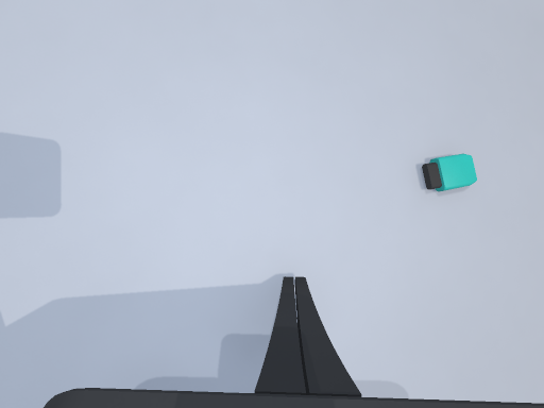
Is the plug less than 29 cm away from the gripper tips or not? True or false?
true

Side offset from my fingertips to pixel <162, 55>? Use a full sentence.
For the fingers to line up with pixel <162, 55>, the hand should shift 7.5 cm to the left.

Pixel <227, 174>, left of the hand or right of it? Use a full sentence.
The lateral correction needed for pixel <227, 174> is to the left.

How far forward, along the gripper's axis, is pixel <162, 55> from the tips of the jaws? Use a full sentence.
The forward distance from the fingertips along the tool axis to pixel <162, 55> is 5.2 cm.

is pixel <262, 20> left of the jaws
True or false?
true

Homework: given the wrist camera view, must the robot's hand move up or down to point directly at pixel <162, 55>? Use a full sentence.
In the wrist camera image, pointing straight at pixel <162, 55> requires the gripper to move up.

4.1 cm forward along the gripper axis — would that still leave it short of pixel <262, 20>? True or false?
true

